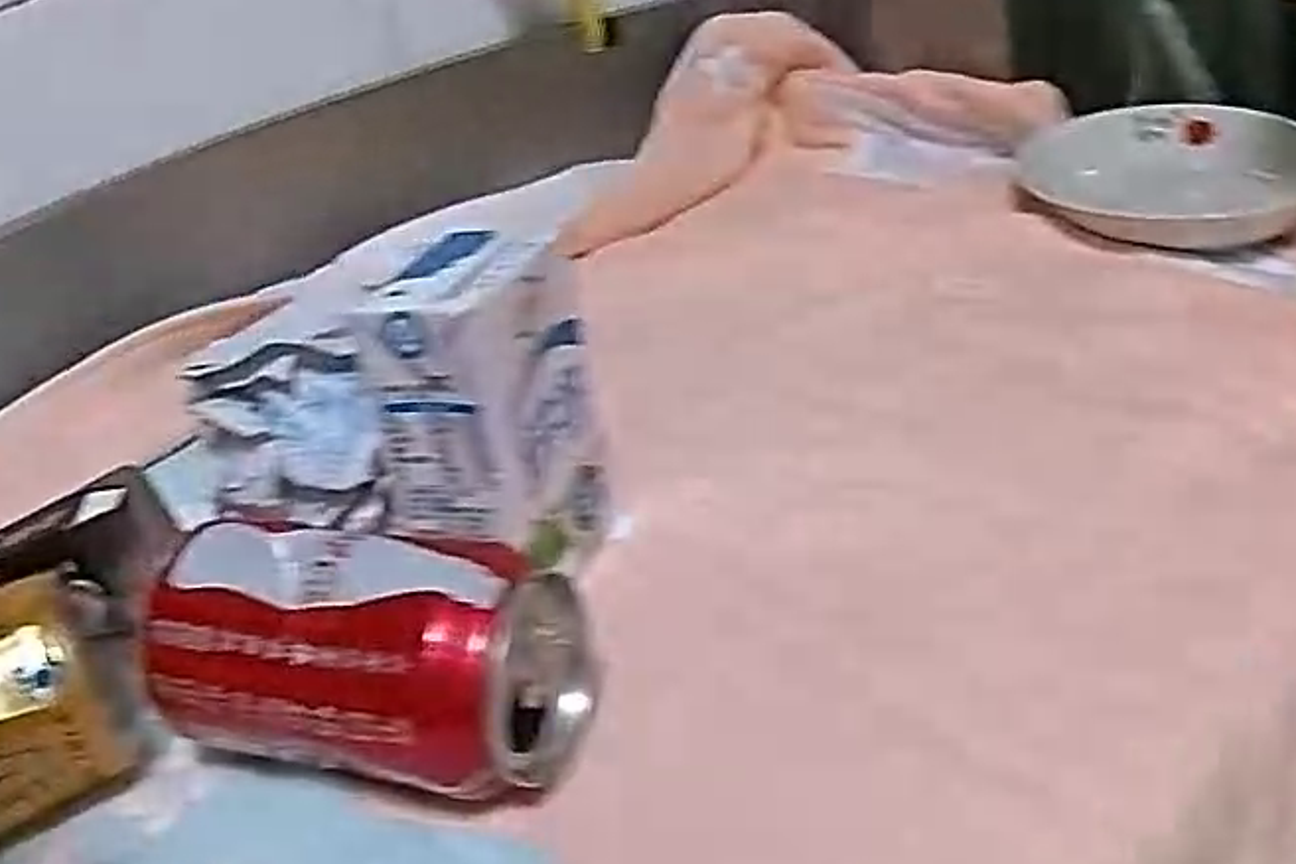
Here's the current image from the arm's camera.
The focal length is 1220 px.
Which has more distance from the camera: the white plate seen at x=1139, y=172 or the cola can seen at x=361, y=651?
the white plate
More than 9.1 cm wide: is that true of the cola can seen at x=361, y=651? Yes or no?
no
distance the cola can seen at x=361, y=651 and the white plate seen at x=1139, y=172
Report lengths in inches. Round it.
about 20 in
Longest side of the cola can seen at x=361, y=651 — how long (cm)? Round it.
about 12 cm
